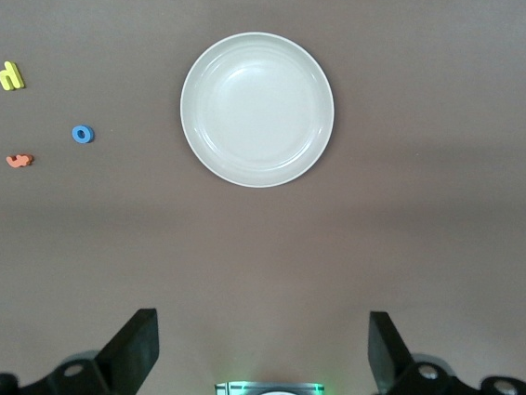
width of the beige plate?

0.198m

